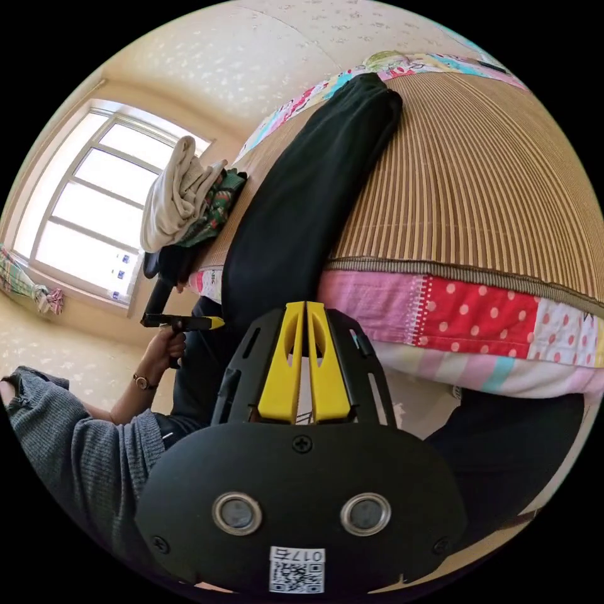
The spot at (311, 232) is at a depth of 0.188 m.
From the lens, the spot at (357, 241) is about 0.166 m away.
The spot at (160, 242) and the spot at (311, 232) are 0.520 m apart.
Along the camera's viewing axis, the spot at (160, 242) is 0.421 m out.
